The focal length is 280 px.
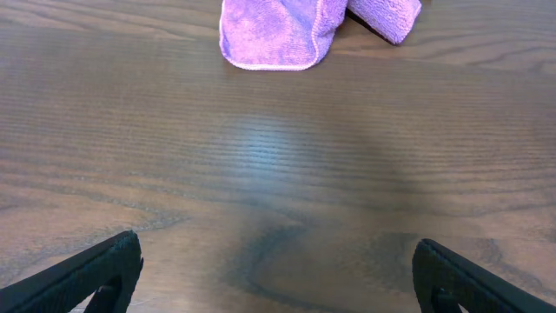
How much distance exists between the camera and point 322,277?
0.590 feet

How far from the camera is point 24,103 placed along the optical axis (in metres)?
0.228

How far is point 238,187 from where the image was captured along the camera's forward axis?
8.12 inches

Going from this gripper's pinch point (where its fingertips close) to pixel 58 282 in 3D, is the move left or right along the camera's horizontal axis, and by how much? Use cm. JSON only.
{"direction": "left", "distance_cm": 4.7}

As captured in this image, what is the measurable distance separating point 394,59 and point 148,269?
289 mm

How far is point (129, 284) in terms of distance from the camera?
89mm

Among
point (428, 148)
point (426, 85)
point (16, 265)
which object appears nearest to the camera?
point (16, 265)

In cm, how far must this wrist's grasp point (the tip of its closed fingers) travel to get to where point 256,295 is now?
9.3

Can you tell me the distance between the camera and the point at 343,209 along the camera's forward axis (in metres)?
0.204

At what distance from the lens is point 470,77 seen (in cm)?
28.5

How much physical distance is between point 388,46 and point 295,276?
0.826 feet

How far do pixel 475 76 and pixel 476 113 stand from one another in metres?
0.052

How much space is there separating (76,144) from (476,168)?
31.9cm

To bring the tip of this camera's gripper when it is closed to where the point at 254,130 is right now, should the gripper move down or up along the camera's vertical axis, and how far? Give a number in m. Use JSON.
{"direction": "up", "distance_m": 0.055}

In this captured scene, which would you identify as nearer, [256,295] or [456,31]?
[256,295]

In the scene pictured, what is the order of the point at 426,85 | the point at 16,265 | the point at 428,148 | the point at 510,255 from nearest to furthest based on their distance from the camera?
the point at 16,265 < the point at 510,255 < the point at 428,148 < the point at 426,85

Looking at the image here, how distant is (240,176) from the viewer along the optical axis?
21.0 centimetres

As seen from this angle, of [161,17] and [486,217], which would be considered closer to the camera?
[486,217]

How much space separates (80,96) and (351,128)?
23.2 cm

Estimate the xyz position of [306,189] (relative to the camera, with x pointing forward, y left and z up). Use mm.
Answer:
(209, -23, -26)

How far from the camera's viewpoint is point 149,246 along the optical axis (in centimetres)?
18.1

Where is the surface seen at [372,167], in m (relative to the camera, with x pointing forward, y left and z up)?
(0.223, -0.077, -0.010)

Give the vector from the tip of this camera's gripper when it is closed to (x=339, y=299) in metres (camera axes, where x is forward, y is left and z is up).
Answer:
(0.079, -0.040, -0.055)

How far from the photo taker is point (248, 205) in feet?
0.656

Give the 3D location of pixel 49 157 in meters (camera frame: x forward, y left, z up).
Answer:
(0.207, 0.168, -0.002)

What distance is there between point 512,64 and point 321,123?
23.4 cm

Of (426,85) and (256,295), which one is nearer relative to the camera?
(256,295)
